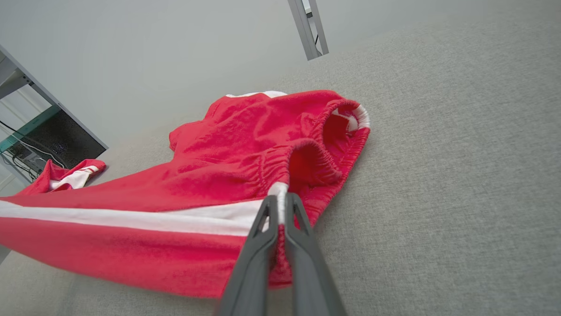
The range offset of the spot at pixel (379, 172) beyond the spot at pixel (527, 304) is 8.8 centimetres.
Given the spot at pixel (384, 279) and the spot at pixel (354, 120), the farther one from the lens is the spot at pixel (354, 120).
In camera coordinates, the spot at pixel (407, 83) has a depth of 26.4 centimetres.
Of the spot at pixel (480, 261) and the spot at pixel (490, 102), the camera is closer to the spot at pixel (480, 261).
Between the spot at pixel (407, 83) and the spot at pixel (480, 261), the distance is 20.1 centimetres.
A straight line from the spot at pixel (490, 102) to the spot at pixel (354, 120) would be 11.4 centimetres long.
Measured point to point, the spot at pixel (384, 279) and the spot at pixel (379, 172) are 8.5 centimetres apart.
